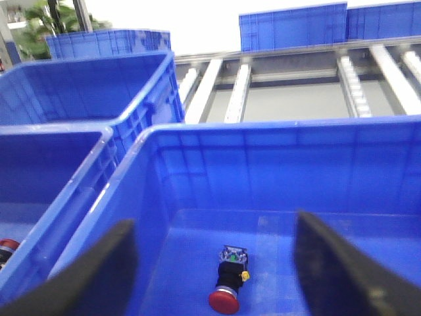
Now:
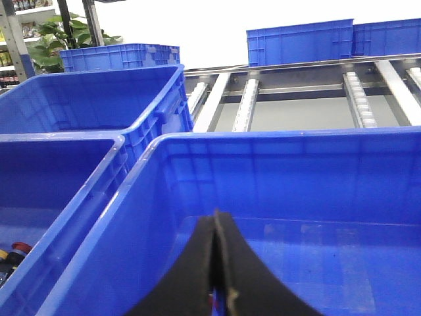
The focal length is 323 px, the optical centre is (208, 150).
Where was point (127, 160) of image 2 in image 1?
[116, 153]
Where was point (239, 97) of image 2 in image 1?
[232, 84]
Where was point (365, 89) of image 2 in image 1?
[359, 75]
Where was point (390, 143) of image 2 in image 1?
[386, 133]
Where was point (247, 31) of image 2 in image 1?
[240, 17]
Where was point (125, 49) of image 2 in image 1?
[114, 35]
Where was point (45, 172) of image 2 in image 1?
[32, 166]
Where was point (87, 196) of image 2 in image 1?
[75, 191]
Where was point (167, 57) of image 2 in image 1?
[157, 43]
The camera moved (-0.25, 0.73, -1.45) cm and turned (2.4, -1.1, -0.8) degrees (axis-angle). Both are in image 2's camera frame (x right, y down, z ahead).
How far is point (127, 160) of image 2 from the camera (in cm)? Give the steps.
In image 1: (116, 153)
Lens distortion: small
Without the rotation = (116, 153) rotated by (-2.4, 1.1, 0.8) degrees = (122, 165)
Disparity in x = 122 - 127 = -5 px, too small to triangulate
Depth ≈ 50.2 cm
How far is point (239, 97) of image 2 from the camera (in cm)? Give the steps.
In image 1: (232, 84)
Lens distortion: small
Without the rotation = (232, 84) rotated by (-2.4, 1.1, 0.8) degrees = (239, 98)
Disparity in y = 98 - 97 = 1 px, too small to triangulate
Depth ≈ 108.0 cm
